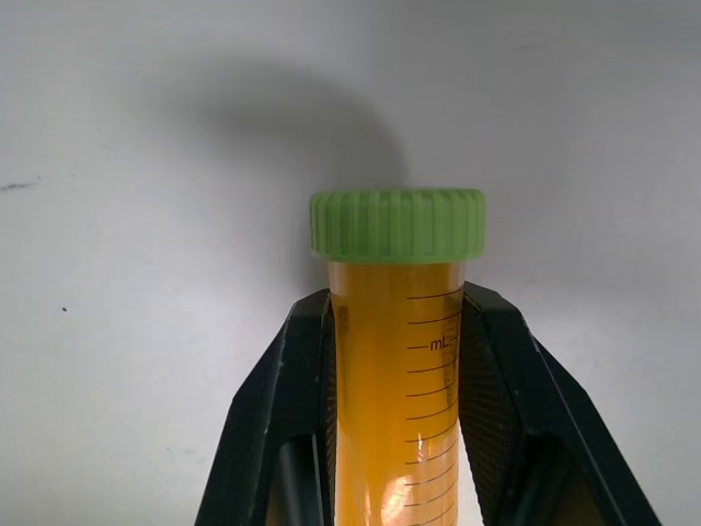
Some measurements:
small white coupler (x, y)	not visible
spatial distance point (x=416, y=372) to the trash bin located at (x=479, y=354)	no trash bin in this image
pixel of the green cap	(x=397, y=224)
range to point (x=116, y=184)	110 mm
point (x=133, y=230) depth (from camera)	112 mm
